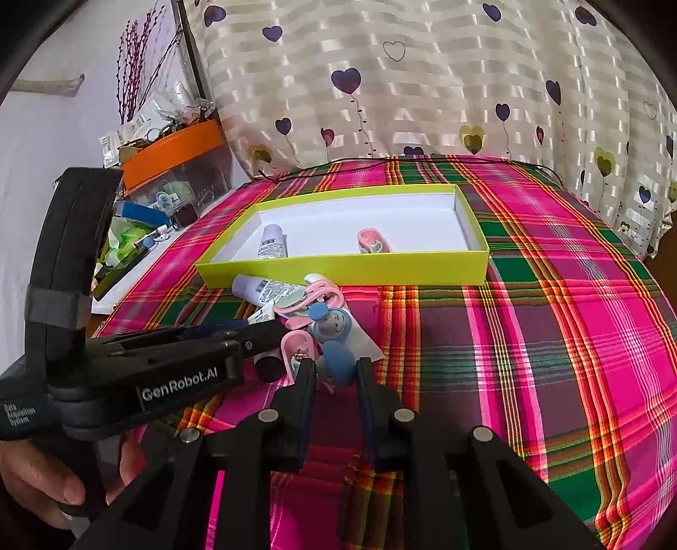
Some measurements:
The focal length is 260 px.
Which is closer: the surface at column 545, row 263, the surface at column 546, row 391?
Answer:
The surface at column 546, row 391
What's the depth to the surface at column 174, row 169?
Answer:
Around 48 cm
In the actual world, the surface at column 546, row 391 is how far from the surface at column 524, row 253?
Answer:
Around 15 cm
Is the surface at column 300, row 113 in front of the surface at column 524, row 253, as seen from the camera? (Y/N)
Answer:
N
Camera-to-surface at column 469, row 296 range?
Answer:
Around 19 cm
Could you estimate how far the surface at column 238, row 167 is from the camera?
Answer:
Around 64 cm
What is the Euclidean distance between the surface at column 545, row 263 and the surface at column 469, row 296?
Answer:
Around 10 cm
